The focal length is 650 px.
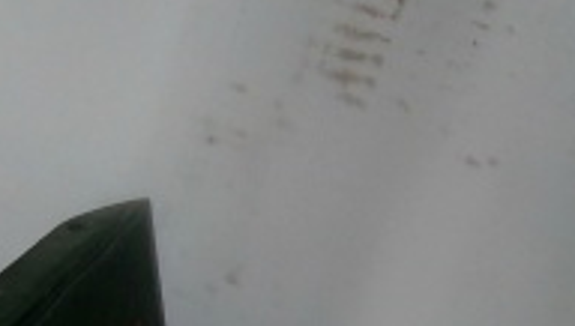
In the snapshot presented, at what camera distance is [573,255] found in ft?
1.026

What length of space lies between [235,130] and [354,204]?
74 mm

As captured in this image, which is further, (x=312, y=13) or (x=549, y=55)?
(x=312, y=13)

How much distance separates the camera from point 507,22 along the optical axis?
0.310m

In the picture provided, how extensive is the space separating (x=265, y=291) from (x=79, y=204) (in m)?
0.115

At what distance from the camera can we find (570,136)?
30.8 cm

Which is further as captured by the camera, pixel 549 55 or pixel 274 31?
pixel 274 31

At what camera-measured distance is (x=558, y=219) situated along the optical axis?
313 mm

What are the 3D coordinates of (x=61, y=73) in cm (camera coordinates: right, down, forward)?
(-12.0, -4.8, 36.8)

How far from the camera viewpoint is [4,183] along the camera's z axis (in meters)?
0.384

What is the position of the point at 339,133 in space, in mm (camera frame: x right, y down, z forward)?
(28, -15, 335)

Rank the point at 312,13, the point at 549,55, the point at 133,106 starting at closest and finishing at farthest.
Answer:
the point at 549,55
the point at 312,13
the point at 133,106

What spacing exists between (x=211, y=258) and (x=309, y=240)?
0.184 ft

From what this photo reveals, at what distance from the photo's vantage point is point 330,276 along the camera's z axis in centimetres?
34.5

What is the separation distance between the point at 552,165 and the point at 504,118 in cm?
3.4

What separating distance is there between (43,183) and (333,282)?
17.1 cm

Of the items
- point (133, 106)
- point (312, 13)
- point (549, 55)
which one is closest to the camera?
point (549, 55)

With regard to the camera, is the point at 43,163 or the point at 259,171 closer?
the point at 259,171

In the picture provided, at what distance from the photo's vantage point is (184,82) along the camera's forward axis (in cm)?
35.3

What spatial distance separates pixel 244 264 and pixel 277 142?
0.070m

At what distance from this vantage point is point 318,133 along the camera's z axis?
1.109ft

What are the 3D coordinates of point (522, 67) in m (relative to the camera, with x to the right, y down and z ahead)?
(0.116, -0.047, 0.310)

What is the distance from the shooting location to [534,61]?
30.8cm
